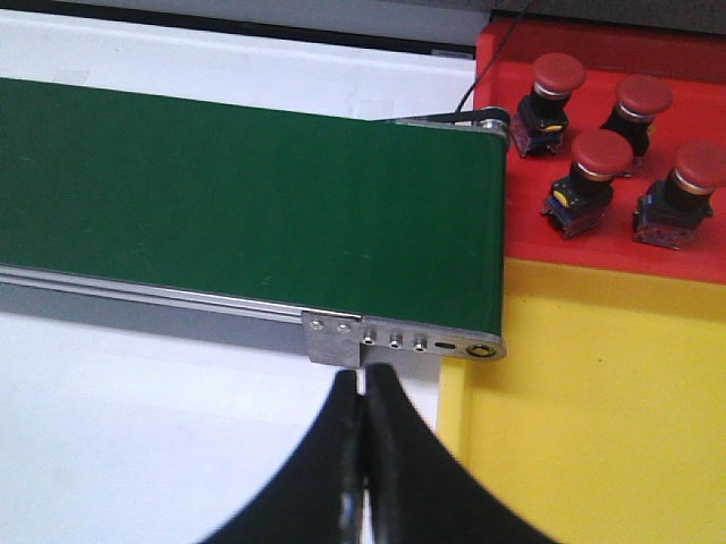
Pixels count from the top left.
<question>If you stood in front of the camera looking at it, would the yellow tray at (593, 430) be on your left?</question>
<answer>yes</answer>
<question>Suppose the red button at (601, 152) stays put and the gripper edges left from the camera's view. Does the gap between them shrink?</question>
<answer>no</answer>
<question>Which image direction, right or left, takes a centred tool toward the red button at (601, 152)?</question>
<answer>right</answer>
